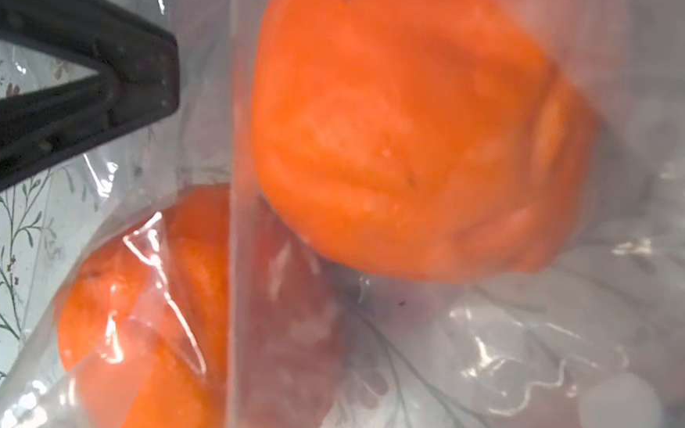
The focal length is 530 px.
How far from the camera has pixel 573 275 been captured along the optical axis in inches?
4.99

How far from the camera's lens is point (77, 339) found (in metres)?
0.13

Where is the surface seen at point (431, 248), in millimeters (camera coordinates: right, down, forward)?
(18, 7, 109)

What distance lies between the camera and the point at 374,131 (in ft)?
0.34

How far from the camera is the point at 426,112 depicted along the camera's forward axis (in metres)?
0.10

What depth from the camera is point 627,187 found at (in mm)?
125

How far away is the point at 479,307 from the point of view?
0.14 metres

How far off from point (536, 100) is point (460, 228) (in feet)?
0.08

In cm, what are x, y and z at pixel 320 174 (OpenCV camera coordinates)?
(-0.5, -0.7, 10.9)

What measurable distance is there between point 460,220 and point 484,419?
2.19 inches

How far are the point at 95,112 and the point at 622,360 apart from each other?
13.1cm

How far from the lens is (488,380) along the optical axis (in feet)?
0.43

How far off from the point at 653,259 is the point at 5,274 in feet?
0.92

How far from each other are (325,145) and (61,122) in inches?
2.42

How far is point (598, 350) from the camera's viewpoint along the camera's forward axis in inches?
4.75

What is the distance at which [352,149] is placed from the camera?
0.343ft

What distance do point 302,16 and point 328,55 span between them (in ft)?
0.04

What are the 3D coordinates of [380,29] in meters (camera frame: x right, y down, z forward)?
(0.007, -0.032, 0.105)
